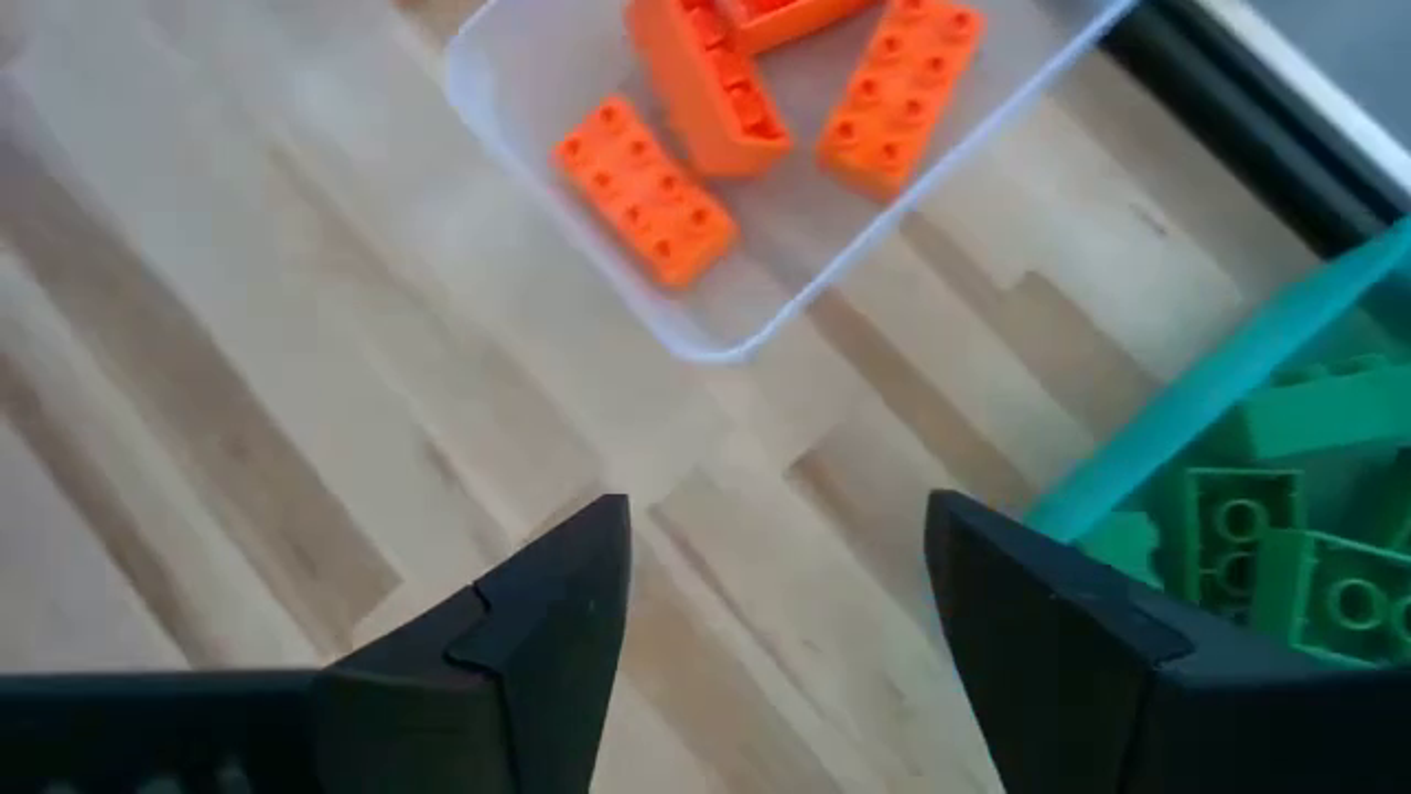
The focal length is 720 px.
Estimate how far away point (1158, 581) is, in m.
0.21
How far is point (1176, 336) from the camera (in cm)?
24.3
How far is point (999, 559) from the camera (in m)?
0.08
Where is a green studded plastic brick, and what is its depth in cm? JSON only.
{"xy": [1326, 406], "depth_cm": 20.8}
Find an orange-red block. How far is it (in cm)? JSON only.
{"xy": [669, 219], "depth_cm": 24.1}
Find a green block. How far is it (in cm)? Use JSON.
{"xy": [1334, 583], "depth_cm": 19.4}
